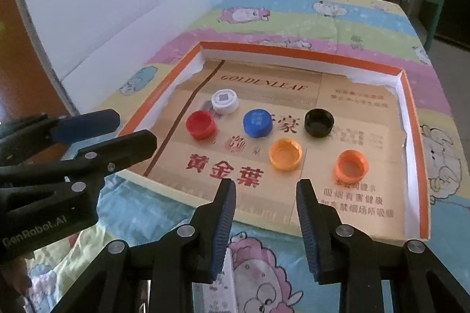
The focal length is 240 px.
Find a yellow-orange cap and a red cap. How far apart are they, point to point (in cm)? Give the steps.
Yellow-orange cap: at (286, 151), depth ≈ 22.5 cm
Red cap: at (200, 123), depth ≈ 24.4 cm
Difference in the image plane ≈ 9.2 cm
Depth difference = 24.4 - 22.5 = 1.9 cm
Straight-line distance = √(difference in the image plane² + depth difference²) = √(9.2² + 1.9²) = 9.4 cm
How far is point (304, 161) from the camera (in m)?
0.22
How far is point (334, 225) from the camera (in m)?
0.08
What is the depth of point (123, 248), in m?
0.06
